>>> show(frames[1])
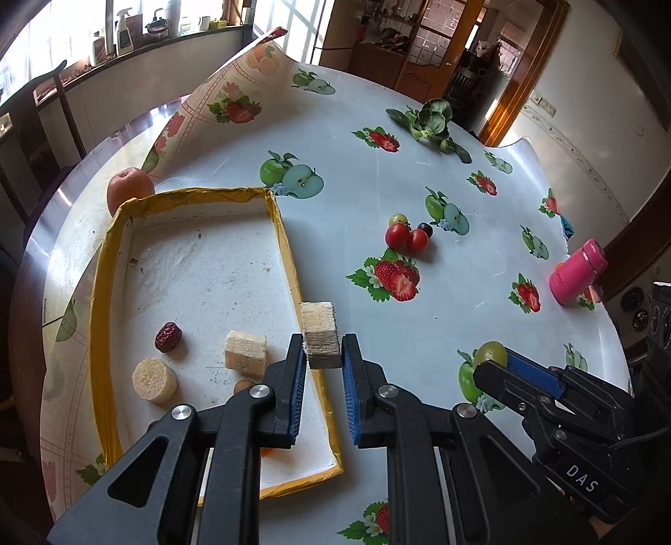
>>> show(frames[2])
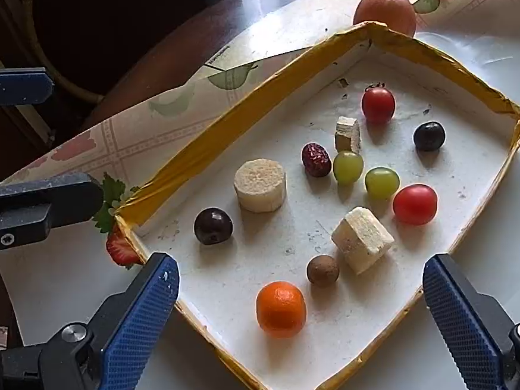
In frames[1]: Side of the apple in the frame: left.
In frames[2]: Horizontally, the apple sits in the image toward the right.
